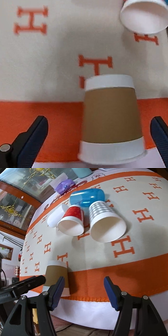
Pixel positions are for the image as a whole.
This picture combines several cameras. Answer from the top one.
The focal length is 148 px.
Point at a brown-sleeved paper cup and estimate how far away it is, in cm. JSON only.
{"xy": [111, 120], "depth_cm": 12.7}
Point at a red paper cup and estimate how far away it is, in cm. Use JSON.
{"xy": [143, 10], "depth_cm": 17.6}
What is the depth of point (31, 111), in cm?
16.3
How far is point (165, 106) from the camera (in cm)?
21.2
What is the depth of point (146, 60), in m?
0.21
